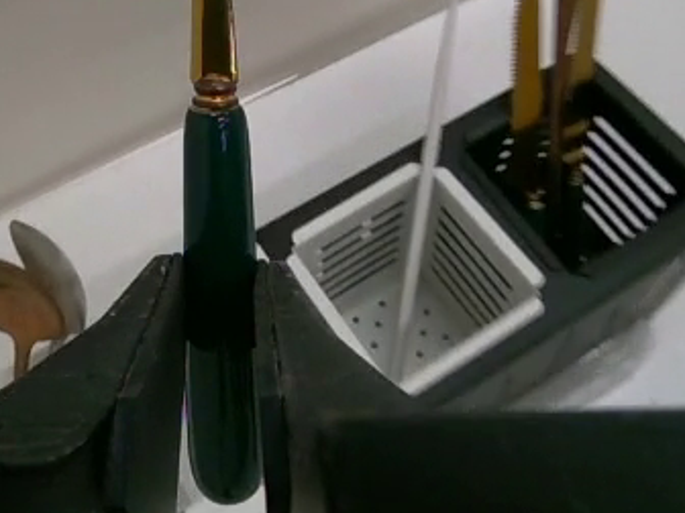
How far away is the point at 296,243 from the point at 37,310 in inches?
4.46

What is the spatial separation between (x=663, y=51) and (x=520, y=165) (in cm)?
23.6

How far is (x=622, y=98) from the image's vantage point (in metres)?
0.379

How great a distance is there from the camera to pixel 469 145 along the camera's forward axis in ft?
1.210

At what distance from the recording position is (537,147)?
38.5 centimetres

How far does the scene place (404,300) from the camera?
0.380 metres

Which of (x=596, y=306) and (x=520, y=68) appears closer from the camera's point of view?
(x=596, y=306)

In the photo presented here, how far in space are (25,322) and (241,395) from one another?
7.47 inches

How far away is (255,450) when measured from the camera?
5.40 inches

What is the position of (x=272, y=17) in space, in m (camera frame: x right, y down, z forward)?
(-0.045, -0.152, 0.496)

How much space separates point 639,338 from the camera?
0.459m

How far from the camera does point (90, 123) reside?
0.483 m

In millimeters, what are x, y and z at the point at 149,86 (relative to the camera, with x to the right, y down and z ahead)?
(-121, -107, 486)

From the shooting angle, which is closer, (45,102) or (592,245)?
(592,245)

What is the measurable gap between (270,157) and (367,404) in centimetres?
44.6

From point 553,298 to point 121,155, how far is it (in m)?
0.308

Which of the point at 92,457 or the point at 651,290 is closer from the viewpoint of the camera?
the point at 92,457

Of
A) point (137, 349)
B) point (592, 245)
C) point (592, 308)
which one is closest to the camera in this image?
point (137, 349)

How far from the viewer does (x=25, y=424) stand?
0.239 ft

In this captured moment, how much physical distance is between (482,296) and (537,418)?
0.360 metres

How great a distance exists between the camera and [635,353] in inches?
18.01

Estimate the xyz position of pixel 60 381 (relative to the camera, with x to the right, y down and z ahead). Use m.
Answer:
(-0.031, 0.014, 0.086)

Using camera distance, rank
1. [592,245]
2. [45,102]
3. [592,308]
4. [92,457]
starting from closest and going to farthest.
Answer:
[92,457], [592,308], [592,245], [45,102]
